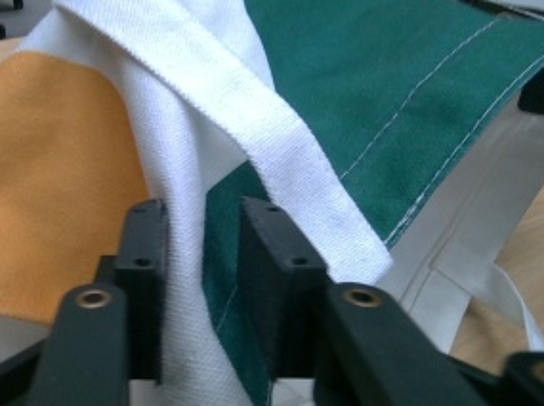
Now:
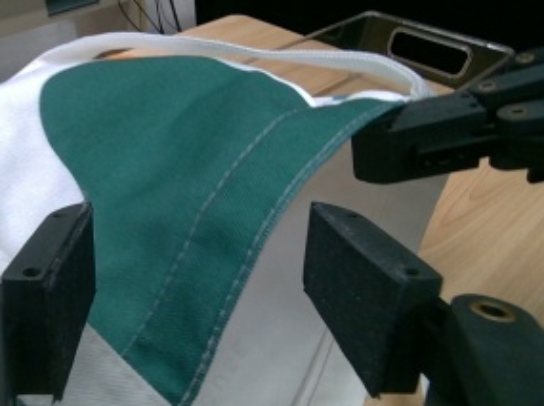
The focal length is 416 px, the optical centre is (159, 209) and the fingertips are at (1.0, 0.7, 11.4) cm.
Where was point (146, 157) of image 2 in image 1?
[326, 47]
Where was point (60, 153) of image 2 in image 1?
[254, 22]
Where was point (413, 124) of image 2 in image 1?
out of view
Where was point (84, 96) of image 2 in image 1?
out of view
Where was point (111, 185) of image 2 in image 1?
[293, 66]
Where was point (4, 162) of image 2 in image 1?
[212, 13]
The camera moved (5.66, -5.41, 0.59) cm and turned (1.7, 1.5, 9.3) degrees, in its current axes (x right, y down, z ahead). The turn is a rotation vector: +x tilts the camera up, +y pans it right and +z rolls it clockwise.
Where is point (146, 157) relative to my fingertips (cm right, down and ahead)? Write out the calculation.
In image 1: (326, 47)
Lens distortion: small
Corrected for the turn = (326, 47) rotated by (-1.7, -1.5, -9.3) degrees = (285, 39)
Shift in x = 285 - 146 = 139 px
Pixels from centre = 285 - 159 = 126 px
Depth = (focal length * move right - pixels from centre * move ahead) / shift = (416 * 5.66 - 126 * 0.59) / 139 = (2354.56 - 74.34) / 139 = 2280.22 / 139 = 16.4 cm
Right of the camera = (x - centre x) * depth / focal length = (146 - 159) * 16.4 / 416 = -0.5 cm
Down from the camera = (y - centre y) * depth / focal length = (157 - 209) * 16.4 / 416 = -2.0 cm
Offset = (right, down, depth) - fingertips = (-0.5, -2.0, 16.4) - (1.0, 0.7, 11.4) = (-1.5, -2.7, 5.0) cm
Would the fingertips close on that exact spot? no
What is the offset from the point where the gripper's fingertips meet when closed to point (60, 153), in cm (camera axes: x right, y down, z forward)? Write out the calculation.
In image 1: (254, 22)
Lens distortion: small
Corrected for the turn = (254, 22) rotated by (-1.7, -1.5, -9.3) degrees = (212, 26)
Shift in x = 212 - 60 = 152 px
Pixels from centre = 212 - 159 = 53 px
Depth = (focal length * move right - pixels from centre * move ahead) / shift = (416 * 5.66 - 53 * 0.59) / 152 = (2354.56 - 31.27) / 152 = 2323.29 / 152 = 15.3 cm
Right of the camera = (x - centre x) * depth / focal length = (60 - 159) * 15.3 / 416 = -3.6 cm
Down from the camera = (y - centre y) * depth / focal length = (153 - 209) * 15.3 / 416 = -2.1 cm
Offset = (right, down, depth) - fingertips = (-3.6, -2.1, 15.3) - (1.0, 0.7, 11.4) = (-4.6, -2.8, 3.9) cm
Would the fingertips close on that exact spot? no
